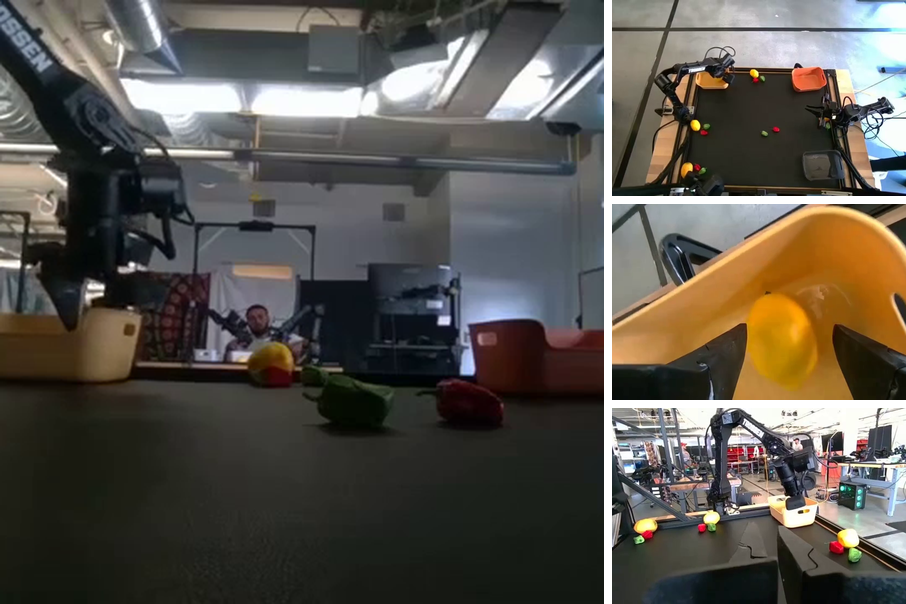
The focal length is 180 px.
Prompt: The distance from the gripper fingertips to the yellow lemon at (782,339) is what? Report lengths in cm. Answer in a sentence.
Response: The gap between the jaw tips and the yellow lemon at (782,339) is about 1.0 cm.

